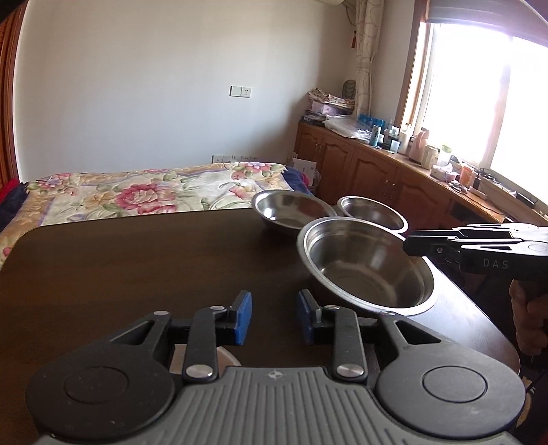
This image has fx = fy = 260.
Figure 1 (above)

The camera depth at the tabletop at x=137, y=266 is one foot.
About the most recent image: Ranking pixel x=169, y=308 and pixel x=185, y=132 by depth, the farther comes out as pixel x=185, y=132.
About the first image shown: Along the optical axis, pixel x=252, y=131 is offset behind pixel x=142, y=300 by six feet.
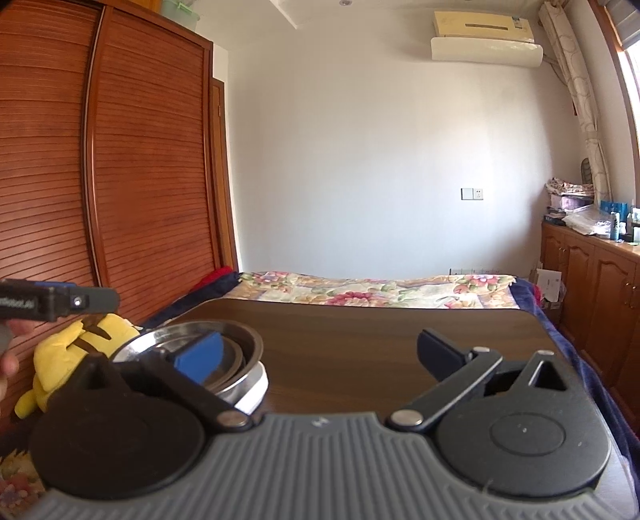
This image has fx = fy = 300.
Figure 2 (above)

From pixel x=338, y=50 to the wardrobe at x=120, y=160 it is six feet.
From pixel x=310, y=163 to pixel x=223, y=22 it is five feet.
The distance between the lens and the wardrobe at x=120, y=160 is three feet.
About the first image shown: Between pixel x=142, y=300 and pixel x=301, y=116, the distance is eight feet.
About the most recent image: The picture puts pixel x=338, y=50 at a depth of six feet.
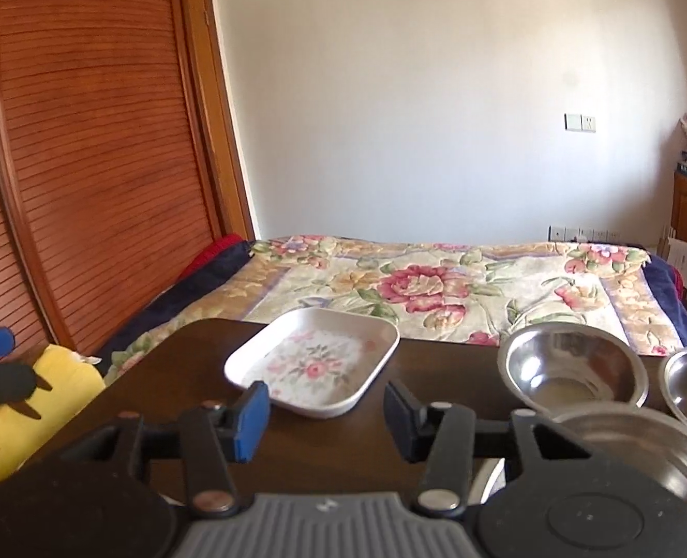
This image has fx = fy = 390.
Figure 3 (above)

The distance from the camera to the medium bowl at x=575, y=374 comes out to one foot.
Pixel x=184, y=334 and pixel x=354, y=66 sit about six feet from each other.
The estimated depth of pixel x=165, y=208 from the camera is four feet.
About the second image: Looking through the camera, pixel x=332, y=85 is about seven feet away.
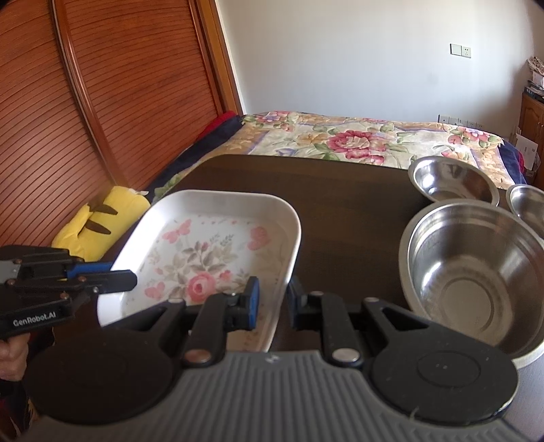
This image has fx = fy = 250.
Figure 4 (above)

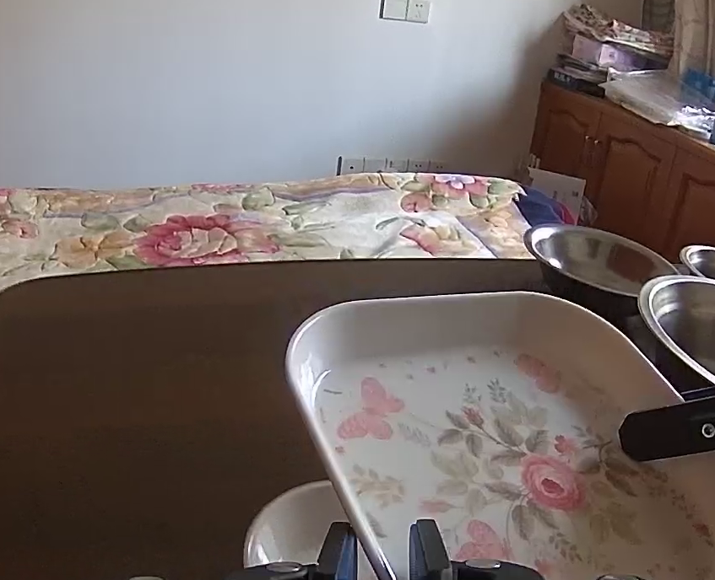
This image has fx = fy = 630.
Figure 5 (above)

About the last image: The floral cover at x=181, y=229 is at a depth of four feet.
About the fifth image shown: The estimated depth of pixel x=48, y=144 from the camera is six feet.
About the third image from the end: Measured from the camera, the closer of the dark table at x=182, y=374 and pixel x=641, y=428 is pixel x=641, y=428.
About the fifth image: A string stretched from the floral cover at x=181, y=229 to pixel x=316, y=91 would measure four feet.
